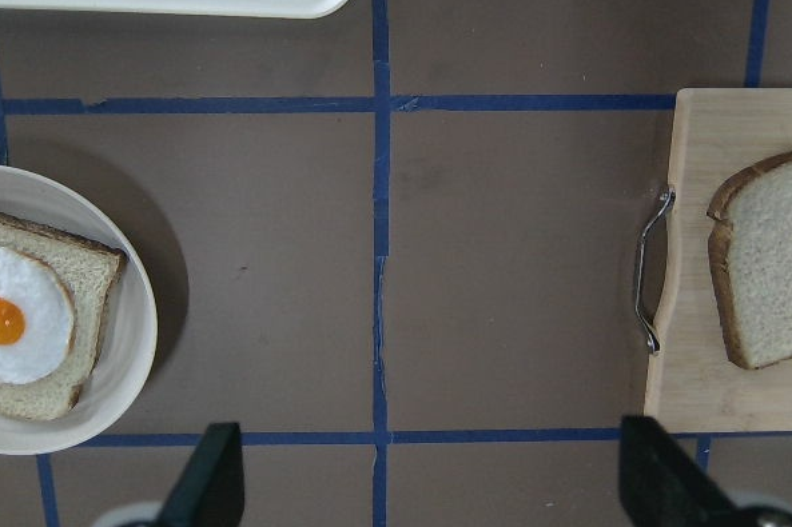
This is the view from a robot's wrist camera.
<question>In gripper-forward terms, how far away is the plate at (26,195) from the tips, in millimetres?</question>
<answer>238</answer>
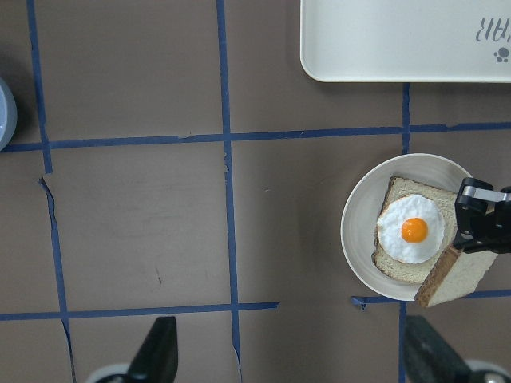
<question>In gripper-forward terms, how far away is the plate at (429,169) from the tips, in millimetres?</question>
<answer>338</answer>
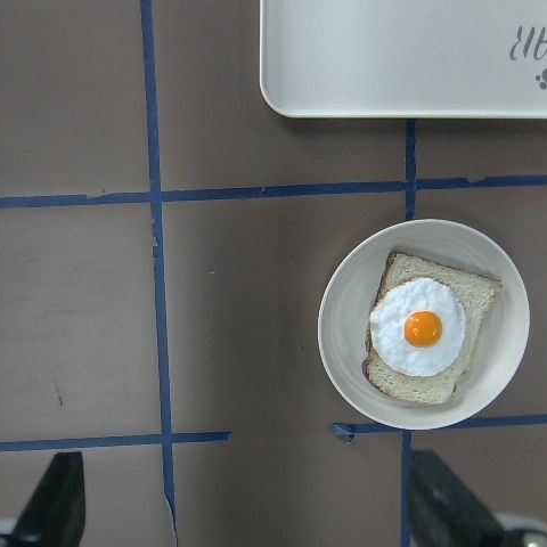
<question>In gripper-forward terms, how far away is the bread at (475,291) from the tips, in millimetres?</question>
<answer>335</answer>
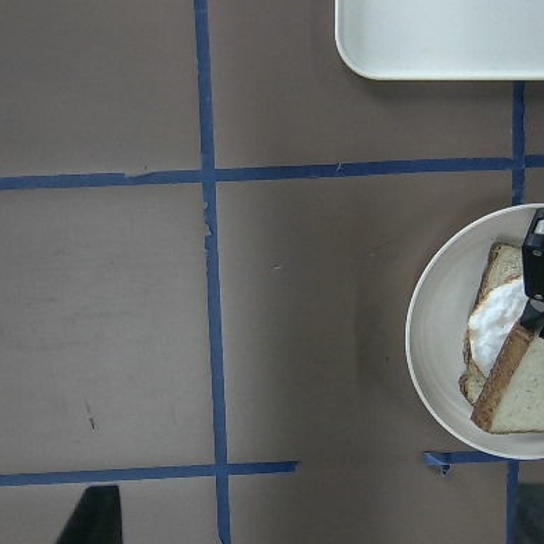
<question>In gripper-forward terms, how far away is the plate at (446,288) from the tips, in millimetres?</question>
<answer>348</answer>
